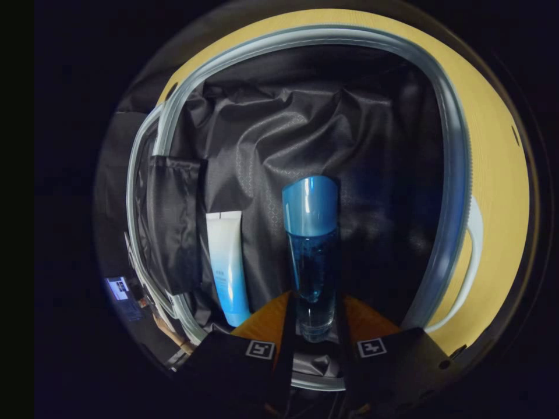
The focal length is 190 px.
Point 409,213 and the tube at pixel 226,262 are 15 centimetres apart.
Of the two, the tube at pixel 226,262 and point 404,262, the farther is the tube at pixel 226,262.
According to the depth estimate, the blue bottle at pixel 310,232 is 10 centimetres from the camera.
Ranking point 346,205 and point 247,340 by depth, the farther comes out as point 346,205.
